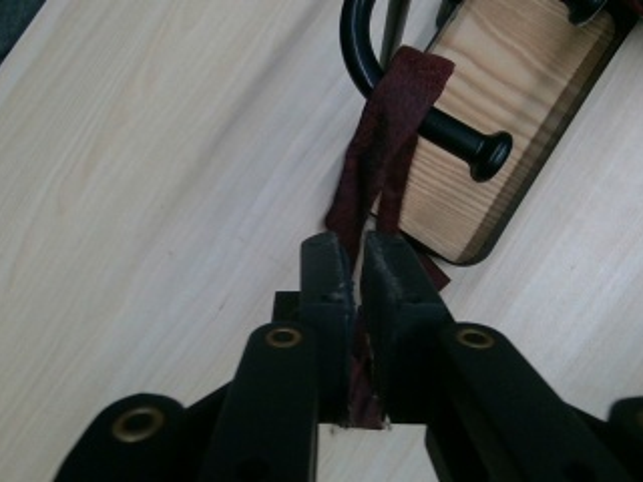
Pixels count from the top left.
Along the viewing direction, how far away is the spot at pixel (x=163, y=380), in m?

0.297 m.

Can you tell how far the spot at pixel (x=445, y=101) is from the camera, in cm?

28.7 cm.

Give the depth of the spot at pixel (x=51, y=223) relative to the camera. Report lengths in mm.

317 mm.

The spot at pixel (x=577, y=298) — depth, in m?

0.278 m.

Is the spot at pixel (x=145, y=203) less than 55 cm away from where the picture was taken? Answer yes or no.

Yes.

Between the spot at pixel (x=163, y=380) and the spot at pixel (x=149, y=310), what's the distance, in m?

0.050 m.

